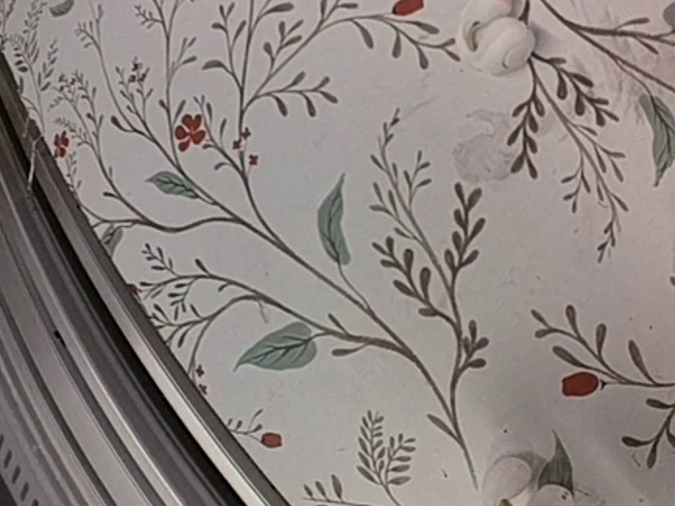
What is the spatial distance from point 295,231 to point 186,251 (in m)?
0.05

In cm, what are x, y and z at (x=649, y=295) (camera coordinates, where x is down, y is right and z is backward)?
(1.1, 8.5, -12.8)

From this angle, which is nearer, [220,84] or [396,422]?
[396,422]

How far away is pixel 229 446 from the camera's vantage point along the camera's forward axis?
0.19 metres

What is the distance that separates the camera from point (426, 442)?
153mm

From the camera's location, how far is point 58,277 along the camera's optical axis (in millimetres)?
240

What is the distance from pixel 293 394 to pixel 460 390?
57 mm

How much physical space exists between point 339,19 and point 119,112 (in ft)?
0.37

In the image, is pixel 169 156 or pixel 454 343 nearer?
pixel 454 343

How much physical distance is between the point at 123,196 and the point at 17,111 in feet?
0.43

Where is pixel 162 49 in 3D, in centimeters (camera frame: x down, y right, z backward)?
(-9.0, -7.9, -21.6)

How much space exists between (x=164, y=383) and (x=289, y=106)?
0.12 meters

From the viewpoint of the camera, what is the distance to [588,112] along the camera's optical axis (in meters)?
0.14

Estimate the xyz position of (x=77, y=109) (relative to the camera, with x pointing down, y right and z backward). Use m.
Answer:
(-0.072, -0.132, -0.241)

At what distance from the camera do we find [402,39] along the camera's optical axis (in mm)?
166

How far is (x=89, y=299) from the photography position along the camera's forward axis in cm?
23.1

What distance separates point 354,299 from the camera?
166 millimetres

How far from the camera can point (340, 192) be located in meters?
0.17

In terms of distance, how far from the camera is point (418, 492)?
0.15 m

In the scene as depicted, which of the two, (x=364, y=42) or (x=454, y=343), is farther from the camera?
(x=364, y=42)

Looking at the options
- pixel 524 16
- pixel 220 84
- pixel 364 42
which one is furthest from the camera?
pixel 220 84

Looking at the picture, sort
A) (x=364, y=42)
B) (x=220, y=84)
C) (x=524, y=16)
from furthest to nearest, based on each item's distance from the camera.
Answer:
(x=220, y=84) → (x=364, y=42) → (x=524, y=16)

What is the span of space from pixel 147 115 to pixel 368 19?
10.4 cm
